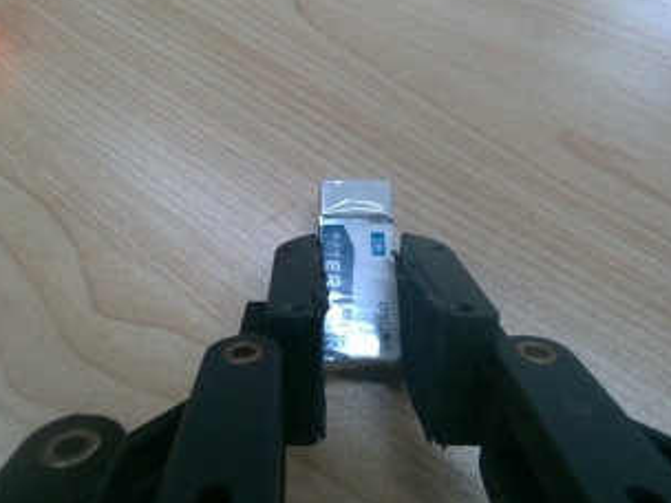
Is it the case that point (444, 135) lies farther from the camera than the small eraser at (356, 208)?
yes

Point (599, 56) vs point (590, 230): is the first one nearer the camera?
no

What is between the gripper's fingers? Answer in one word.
Eraser

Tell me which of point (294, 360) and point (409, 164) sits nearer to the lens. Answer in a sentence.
It looks like point (294, 360) is nearer.

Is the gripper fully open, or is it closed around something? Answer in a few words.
Closed around something

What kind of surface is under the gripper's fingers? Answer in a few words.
A wood-grain tabletop

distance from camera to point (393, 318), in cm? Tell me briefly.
9.1 cm, roughly.

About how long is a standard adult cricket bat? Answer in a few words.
Just under one metre

